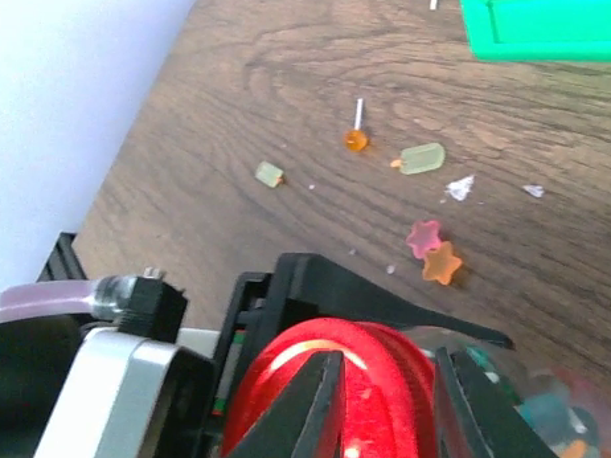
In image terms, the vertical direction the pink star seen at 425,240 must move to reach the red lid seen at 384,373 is down.
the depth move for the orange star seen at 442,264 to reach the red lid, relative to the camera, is closer
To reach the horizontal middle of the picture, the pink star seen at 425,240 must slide left.
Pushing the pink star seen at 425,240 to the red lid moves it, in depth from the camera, closer
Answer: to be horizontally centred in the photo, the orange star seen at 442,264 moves left.
